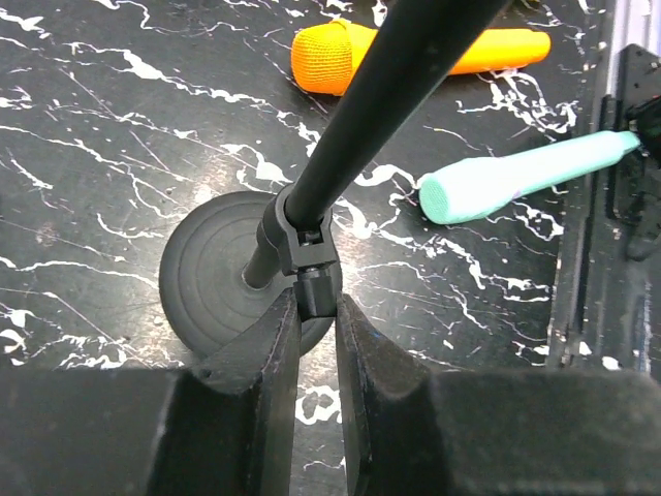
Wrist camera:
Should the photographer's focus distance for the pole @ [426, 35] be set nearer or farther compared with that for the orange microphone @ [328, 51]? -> Nearer.
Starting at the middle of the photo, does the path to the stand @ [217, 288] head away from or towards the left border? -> Towards.
